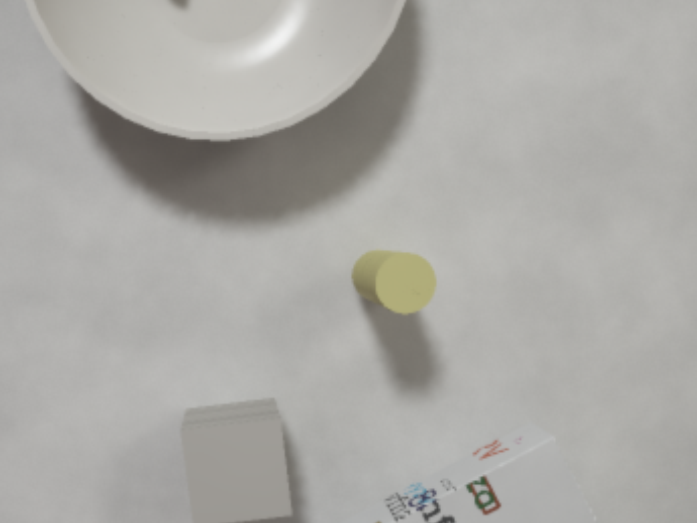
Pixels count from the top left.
Query: Camera distance of the block at column 235, row 463? Roughly is fine. Use a full sentence.
Result: The block at column 235, row 463 lies at roughly 12 inches from the camera.
Query: Camera distance of point column 653, row 463? Roughly is fine. Use a full sentence.
Result: Point column 653, row 463 lies at roughly 15 inches from the camera.
Query: Camera distance of the cylinder at column 394, row 279? Roughly is fine. Use a full sentence.
Result: The cylinder at column 394, row 279 lies at roughly 12 inches from the camera.
Query: Camera distance of point column 609, row 441? Roughly is fine. Use a full sentence.
Result: Point column 609, row 441 lies at roughly 15 inches from the camera.
Query: Camera distance of point column 572, row 370? Roughly is fine. Use a full sentence.
Result: Point column 572, row 370 lies at roughly 15 inches from the camera.
Query: Camera distance of point column 520, row 124? Roughly is fine. Use a full sentence.
Result: Point column 520, row 124 lies at roughly 14 inches from the camera.
